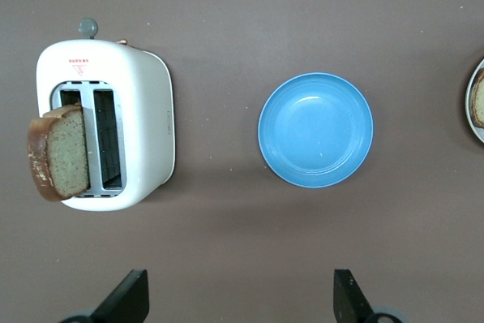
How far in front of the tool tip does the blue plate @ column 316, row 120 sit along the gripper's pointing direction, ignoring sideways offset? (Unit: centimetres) 39.6
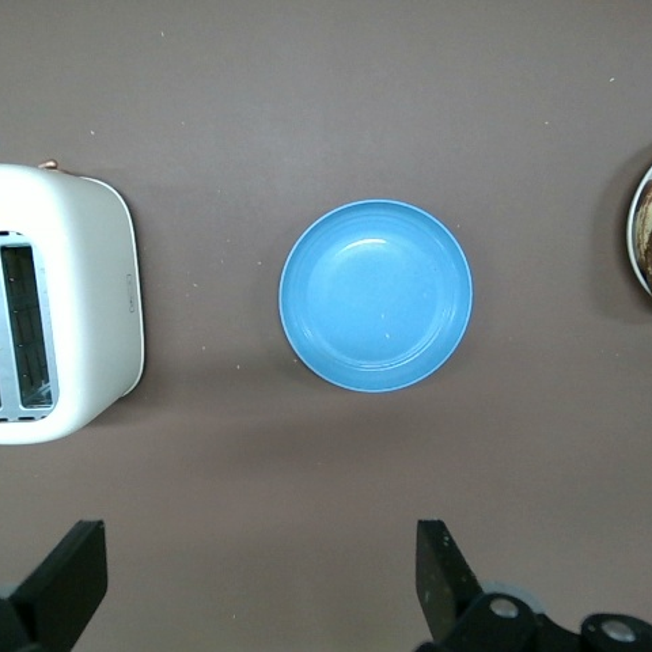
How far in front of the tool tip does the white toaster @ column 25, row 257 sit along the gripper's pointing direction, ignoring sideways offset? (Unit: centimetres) 26.3
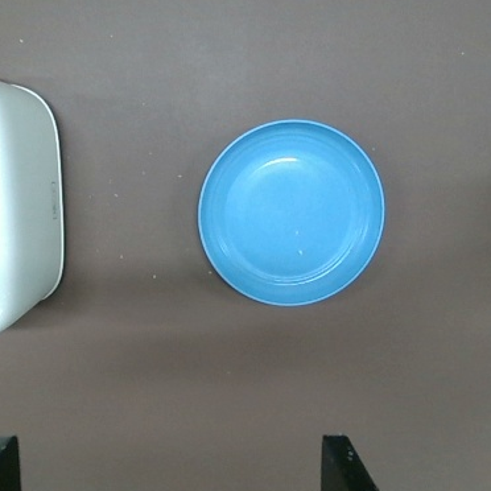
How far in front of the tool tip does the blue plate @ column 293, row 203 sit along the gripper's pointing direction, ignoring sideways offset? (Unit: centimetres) 40.0
